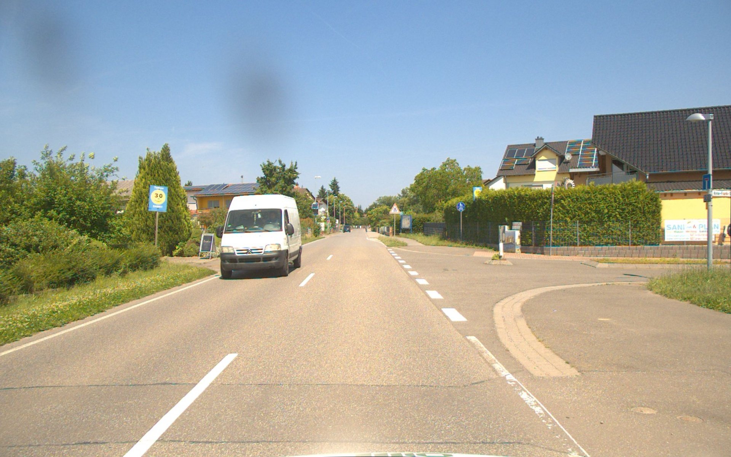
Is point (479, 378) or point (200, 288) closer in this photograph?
point (479, 378)

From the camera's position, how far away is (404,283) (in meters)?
16.2

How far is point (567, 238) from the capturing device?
31.2 meters

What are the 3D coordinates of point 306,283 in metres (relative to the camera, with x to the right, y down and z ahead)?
(-1.65, 1.43, 15.61)

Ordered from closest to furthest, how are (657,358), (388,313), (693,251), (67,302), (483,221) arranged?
(657,358) < (388,313) < (67,302) < (693,251) < (483,221)

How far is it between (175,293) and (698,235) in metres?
25.9

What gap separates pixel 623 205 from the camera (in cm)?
3073

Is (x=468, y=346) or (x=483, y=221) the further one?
(x=483, y=221)

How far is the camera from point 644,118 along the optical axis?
130 ft

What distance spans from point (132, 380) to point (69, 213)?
43.3ft

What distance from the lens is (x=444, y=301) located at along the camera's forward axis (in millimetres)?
12462

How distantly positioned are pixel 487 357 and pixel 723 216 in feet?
91.6

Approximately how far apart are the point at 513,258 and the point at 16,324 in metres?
22.0

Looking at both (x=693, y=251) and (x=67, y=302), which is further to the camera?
(x=693, y=251)

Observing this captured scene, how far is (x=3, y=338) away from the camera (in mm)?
8480

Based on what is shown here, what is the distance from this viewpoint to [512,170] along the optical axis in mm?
73334

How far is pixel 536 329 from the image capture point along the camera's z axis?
8804mm

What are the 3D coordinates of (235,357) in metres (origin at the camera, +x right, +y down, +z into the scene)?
(-1.56, 1.44, 7.01)

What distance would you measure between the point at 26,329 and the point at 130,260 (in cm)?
936

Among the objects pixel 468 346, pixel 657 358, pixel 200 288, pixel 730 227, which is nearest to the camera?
pixel 657 358

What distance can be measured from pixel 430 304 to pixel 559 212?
2136cm

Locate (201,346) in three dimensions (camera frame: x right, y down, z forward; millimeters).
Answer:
(-2155, 1463, 7775)

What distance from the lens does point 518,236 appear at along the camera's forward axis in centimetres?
3325
